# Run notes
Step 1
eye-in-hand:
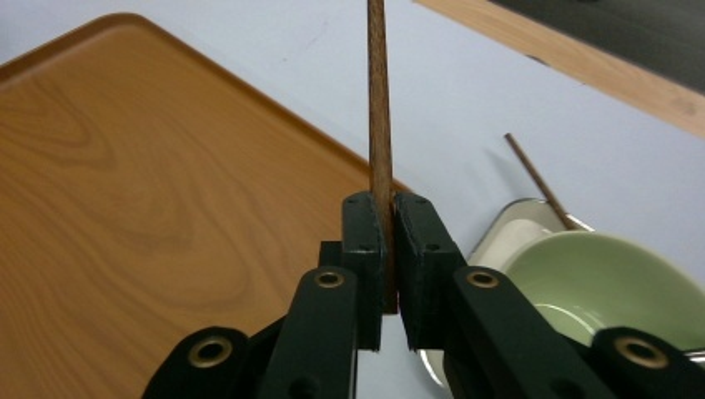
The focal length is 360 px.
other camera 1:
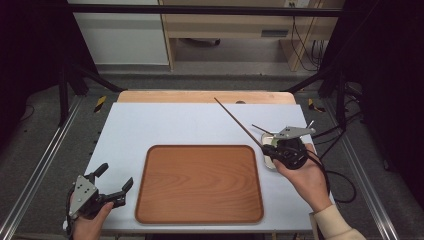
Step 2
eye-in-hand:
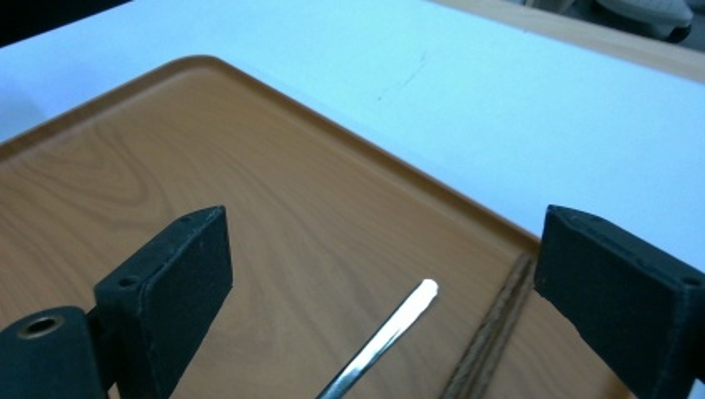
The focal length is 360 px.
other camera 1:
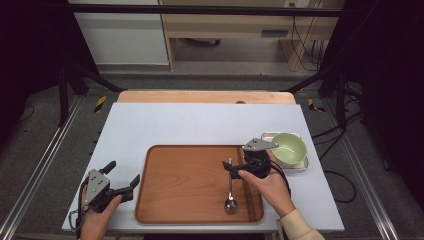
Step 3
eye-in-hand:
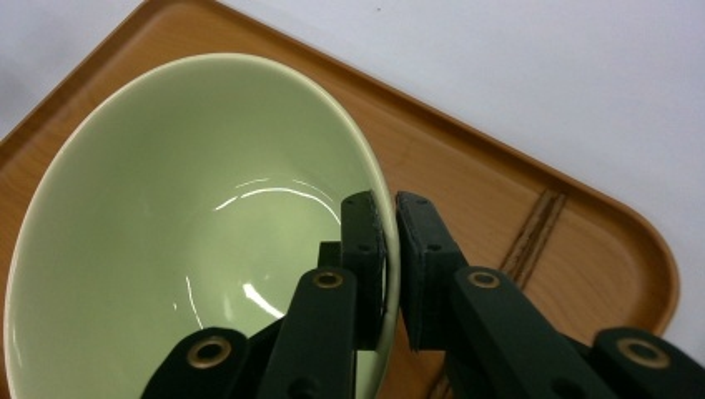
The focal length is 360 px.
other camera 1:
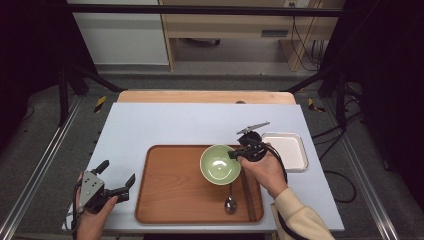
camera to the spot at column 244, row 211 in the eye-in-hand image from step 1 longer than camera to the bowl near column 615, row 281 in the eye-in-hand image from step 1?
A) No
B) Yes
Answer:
B
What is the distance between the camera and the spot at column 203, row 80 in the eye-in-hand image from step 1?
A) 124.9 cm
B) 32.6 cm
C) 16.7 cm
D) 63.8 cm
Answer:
B
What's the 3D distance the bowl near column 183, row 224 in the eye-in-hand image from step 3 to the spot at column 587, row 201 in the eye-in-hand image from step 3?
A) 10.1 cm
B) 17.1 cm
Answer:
B
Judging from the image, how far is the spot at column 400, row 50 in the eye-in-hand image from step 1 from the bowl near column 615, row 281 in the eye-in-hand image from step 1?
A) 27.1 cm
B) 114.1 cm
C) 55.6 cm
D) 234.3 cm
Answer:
A
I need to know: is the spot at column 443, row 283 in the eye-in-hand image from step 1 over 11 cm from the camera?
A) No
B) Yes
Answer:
A
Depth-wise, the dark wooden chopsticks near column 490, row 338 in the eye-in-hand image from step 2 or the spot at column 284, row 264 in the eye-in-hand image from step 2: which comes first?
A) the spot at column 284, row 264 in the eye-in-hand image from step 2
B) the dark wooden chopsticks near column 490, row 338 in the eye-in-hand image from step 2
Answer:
B
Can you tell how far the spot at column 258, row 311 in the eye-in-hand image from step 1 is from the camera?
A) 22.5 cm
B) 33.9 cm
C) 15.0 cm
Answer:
A
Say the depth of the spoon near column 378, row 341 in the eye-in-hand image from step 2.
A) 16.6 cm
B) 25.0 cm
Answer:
A
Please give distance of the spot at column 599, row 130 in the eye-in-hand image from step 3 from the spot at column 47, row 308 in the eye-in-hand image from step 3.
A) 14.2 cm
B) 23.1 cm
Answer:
B
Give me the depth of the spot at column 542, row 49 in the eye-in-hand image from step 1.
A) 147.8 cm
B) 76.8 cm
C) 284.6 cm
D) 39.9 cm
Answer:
D
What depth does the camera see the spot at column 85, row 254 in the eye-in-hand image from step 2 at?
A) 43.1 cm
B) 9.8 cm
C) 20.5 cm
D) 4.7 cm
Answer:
C
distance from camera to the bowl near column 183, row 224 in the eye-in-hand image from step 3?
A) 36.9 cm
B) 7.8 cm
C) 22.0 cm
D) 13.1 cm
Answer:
D
